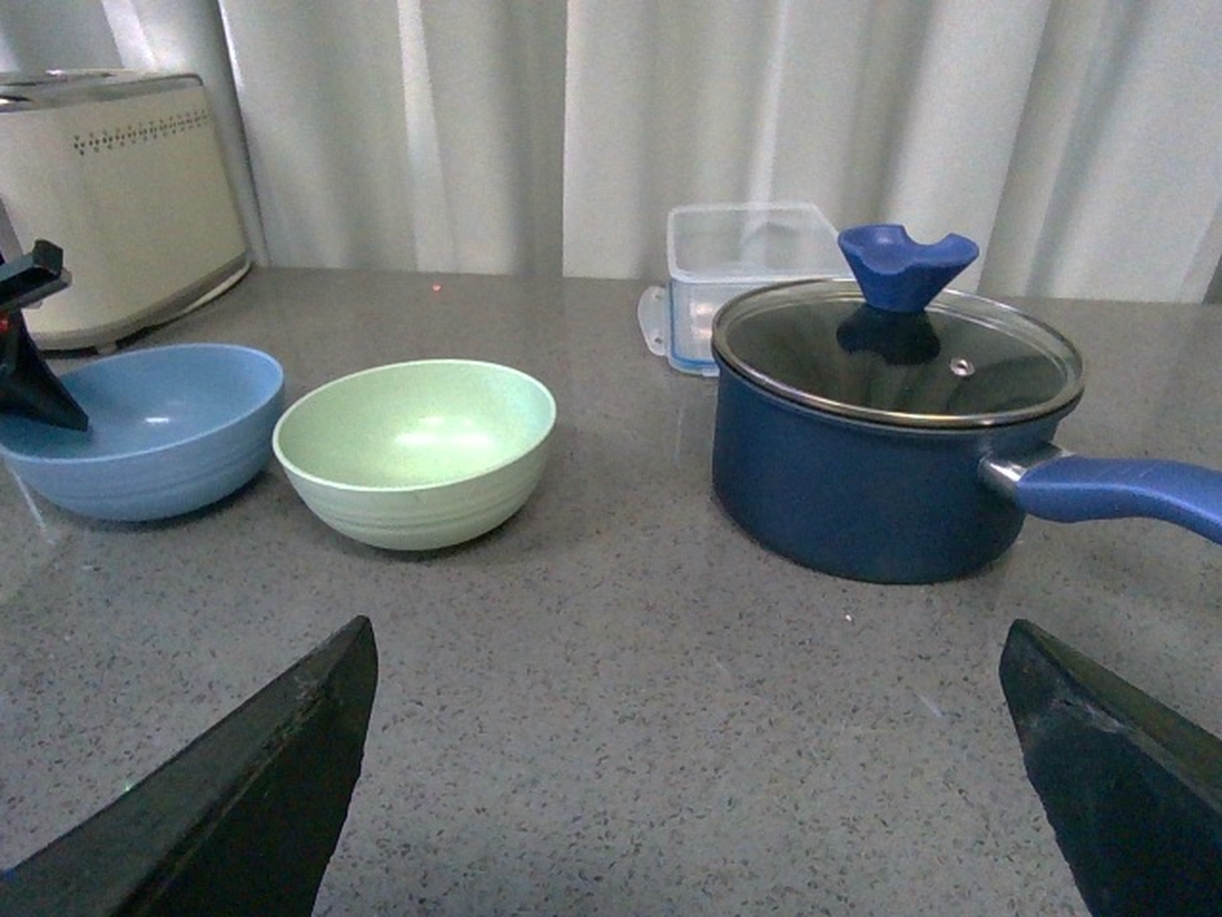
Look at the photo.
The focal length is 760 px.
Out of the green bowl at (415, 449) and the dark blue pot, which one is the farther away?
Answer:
the green bowl
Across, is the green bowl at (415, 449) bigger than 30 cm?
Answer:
no
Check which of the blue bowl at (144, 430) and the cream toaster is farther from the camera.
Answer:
the cream toaster
